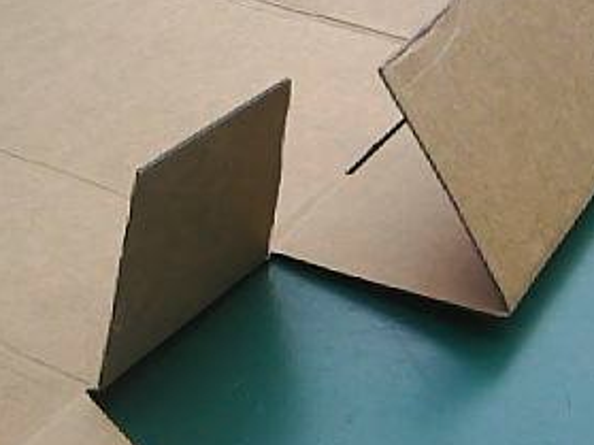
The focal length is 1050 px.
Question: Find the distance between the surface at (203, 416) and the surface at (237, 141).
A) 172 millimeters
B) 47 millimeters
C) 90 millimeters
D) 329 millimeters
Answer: C) 90 millimeters

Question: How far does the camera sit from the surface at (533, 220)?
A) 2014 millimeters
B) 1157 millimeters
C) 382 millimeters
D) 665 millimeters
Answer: C) 382 millimeters

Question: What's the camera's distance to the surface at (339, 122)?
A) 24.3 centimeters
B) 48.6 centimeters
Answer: B) 48.6 centimeters

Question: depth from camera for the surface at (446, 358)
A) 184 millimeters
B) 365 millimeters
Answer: B) 365 millimeters

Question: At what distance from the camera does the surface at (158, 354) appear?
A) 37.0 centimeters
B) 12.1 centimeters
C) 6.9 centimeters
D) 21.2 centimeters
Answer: A) 37.0 centimeters

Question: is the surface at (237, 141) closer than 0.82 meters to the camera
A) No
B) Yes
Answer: B) Yes

